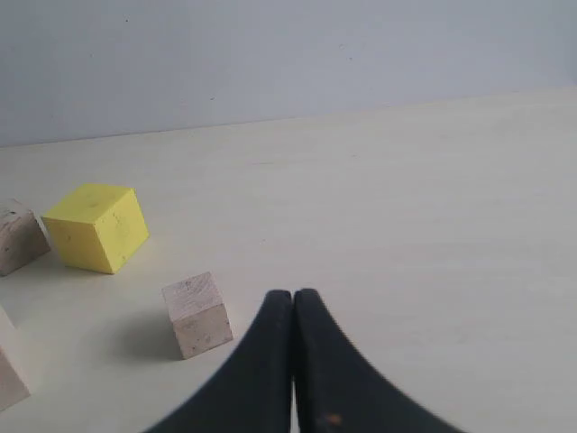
From the camera's view, the space between the small plain cube at (196, 316) and the yellow cube at (96, 226) lies on which side of the yellow cube at (96, 226), left or right? Answer: right
If you edit the photo so the small plain cube at (196, 316) and the knotted cube at (18, 236) trade places, would the knotted cube at (18, 236) then be on the right or left of the small plain cube at (196, 316)? Answer: right
If you rotated this photo by 180 degrees, would the small plain cube at (196, 316) be the lower of the two, compared with the yellow cube at (96, 226)? Answer: no
To close the horizontal gap between the yellow cube at (96, 226) and the gripper by moving only the yellow cube at (96, 226), should it be shifted left or right? Answer: right
